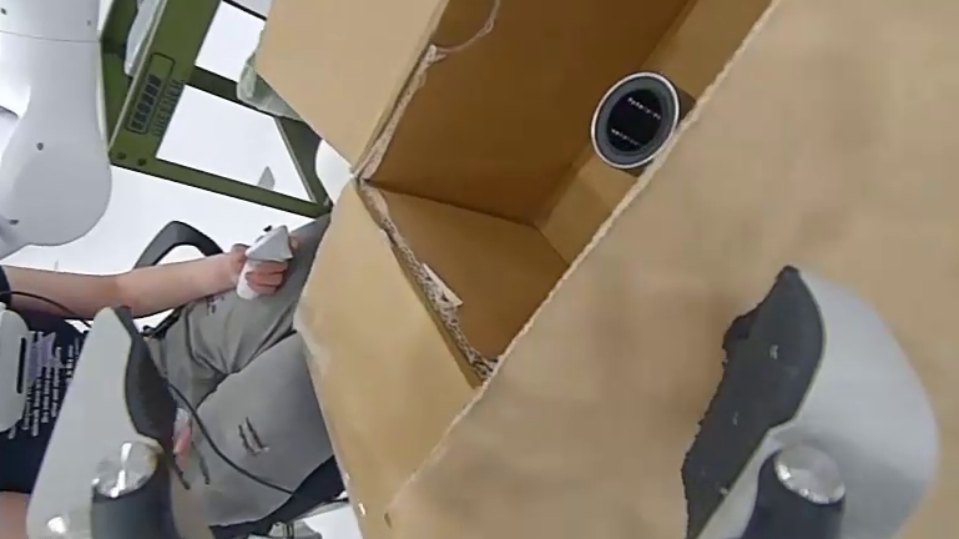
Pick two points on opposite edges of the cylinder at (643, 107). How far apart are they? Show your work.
Actual size: about 5.1 cm
Edges: (607, 162), (664, 77)
Size in the image = sqrt((664 - 607)^2 + (162 - 77)^2) = 102 px
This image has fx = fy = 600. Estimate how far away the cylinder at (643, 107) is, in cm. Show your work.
Depth = focal length * actual size / size in the image = 600 * 5.1 / 102 = 30.0 cm
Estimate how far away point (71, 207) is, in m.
0.48
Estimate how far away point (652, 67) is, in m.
0.38
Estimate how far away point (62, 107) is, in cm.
45.0
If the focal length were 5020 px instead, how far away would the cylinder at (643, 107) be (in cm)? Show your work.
Depth = focal length * actual size / size in the image = 5020 * 5.1 / 102 = 251.0 cm
